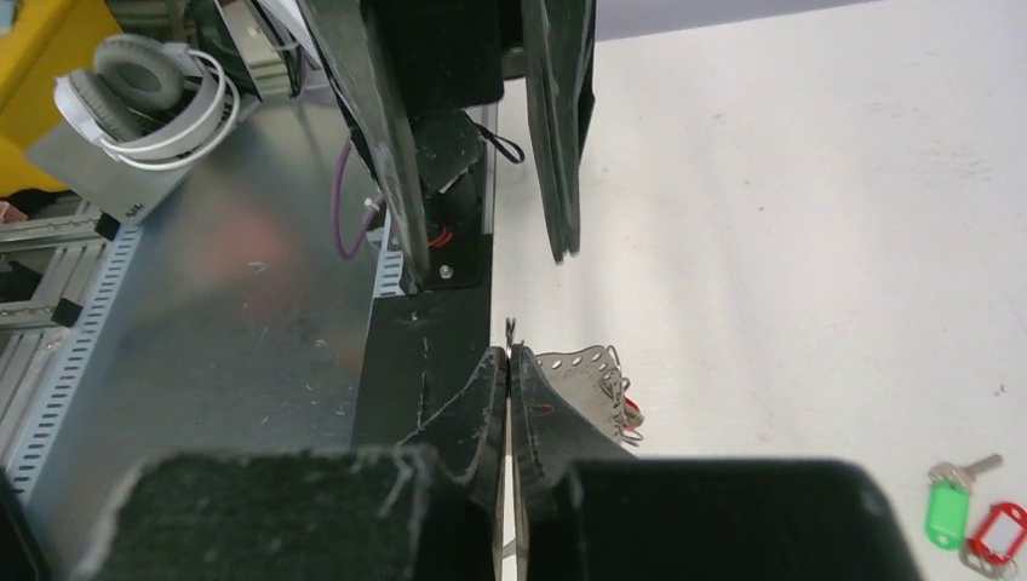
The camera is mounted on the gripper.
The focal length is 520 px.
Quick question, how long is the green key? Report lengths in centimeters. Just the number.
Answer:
4.6
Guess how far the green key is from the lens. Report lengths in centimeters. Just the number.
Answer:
37.2
